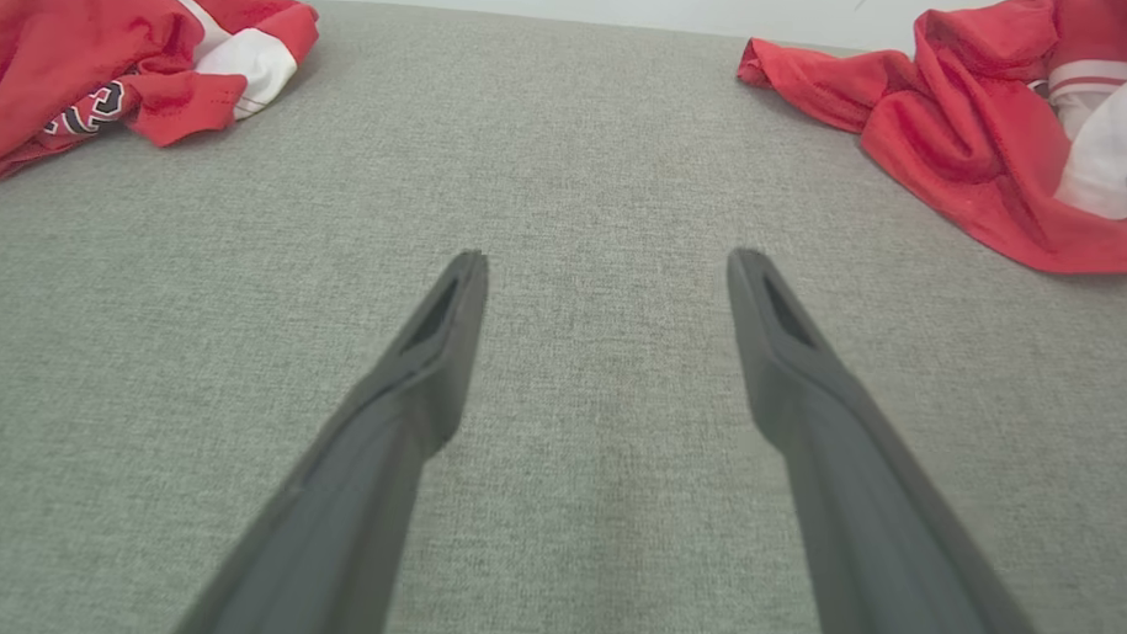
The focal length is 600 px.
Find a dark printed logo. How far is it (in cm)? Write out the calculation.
Pixel: (107, 102)
Opposite edges: (59, 135), (124, 93)
Apparent size = sqrt((124 - 59)**2 + (135 - 93)**2) = 77 px
True size ~ 3.6 cm
Depth = focal length * true size / apparent size = 600 * 3.6 / 77 = 28.1 cm
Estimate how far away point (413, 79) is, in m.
0.343
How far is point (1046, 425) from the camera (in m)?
0.201
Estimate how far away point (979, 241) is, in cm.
26.2
